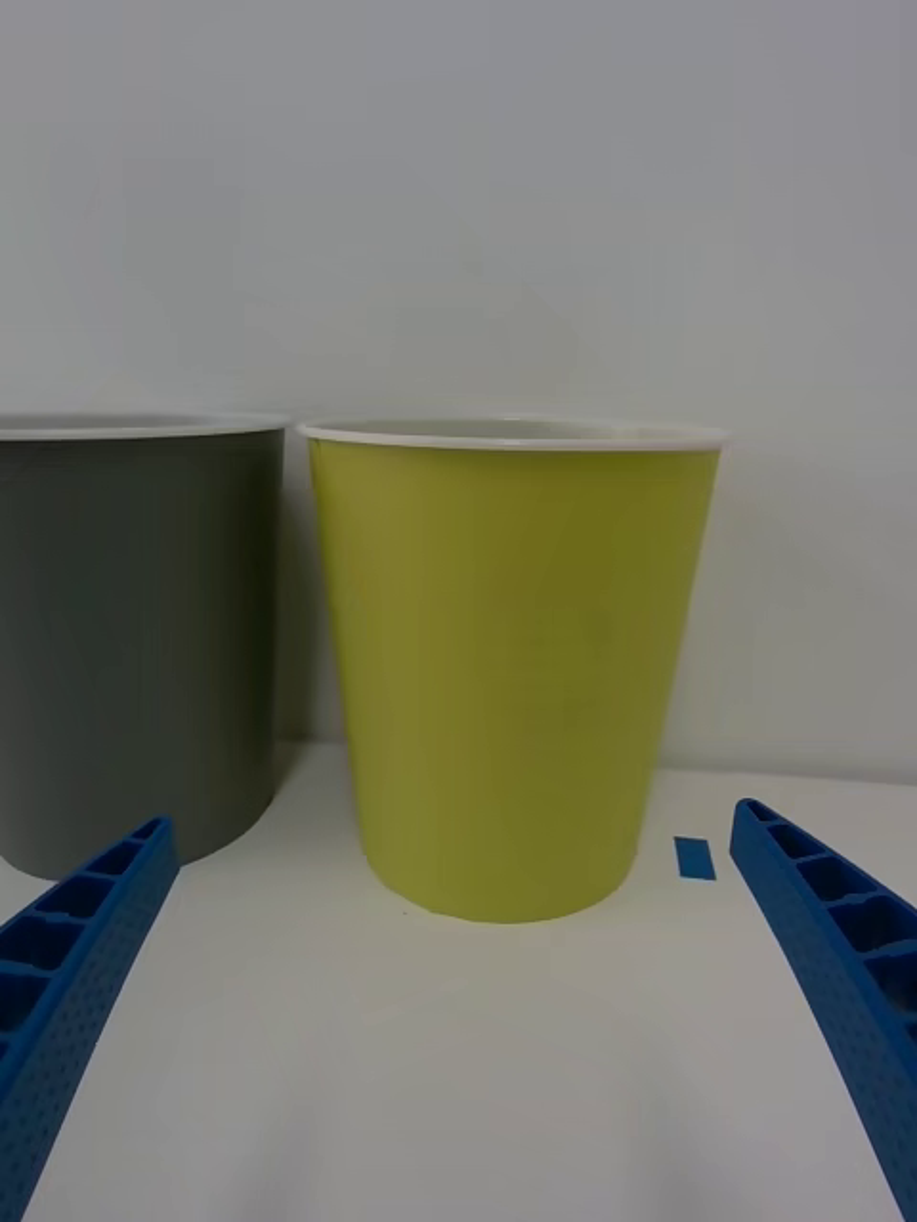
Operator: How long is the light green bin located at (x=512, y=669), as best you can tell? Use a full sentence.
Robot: The longest visible dimension of the light green bin located at (x=512, y=669) is 27.8cm.
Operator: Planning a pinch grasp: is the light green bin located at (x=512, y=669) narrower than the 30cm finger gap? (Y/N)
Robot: Y
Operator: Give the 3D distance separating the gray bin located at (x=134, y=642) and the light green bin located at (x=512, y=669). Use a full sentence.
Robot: Measured in 3D, the distance from the gray bin located at (x=134, y=642) to the light green bin located at (x=512, y=669) is 17.6cm.
